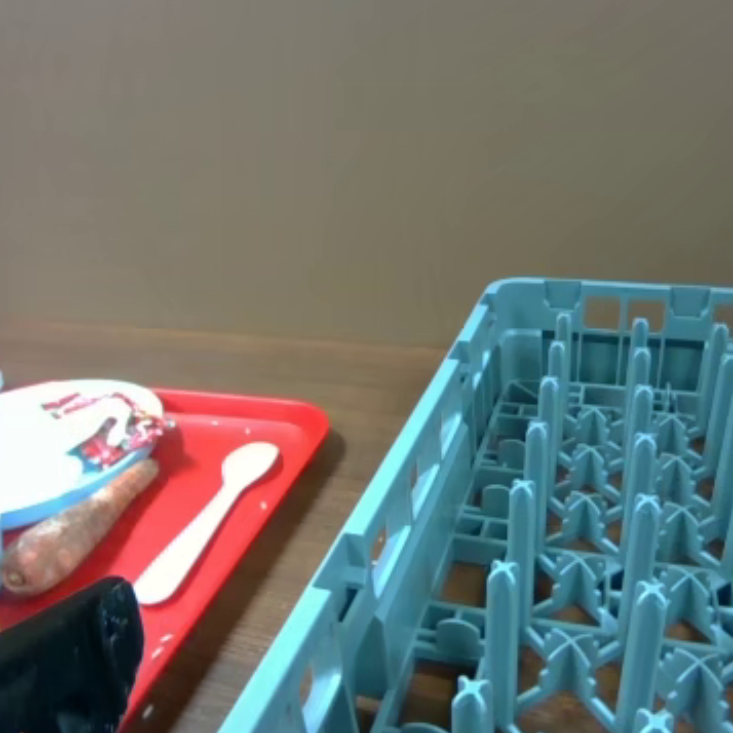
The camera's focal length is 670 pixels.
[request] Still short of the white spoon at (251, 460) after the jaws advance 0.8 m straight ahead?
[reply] no
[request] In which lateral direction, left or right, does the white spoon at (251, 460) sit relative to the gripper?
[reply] left
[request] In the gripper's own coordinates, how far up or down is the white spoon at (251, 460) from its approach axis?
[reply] down by 0.180 m
